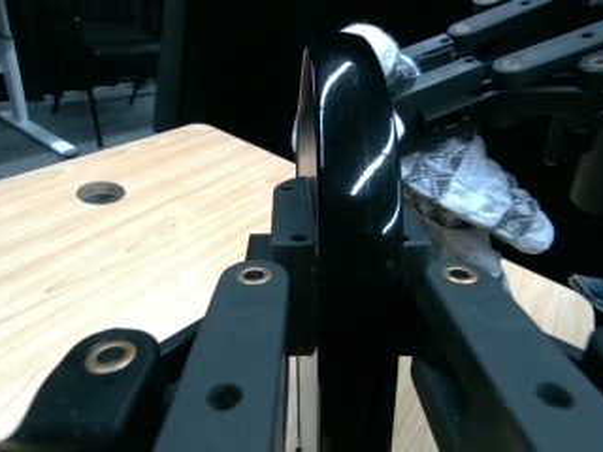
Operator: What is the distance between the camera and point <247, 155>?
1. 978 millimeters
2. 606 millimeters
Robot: 2.
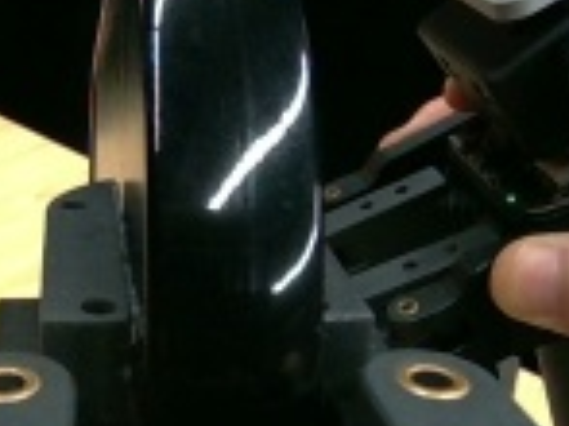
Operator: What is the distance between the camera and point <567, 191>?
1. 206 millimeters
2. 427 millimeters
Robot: 1.
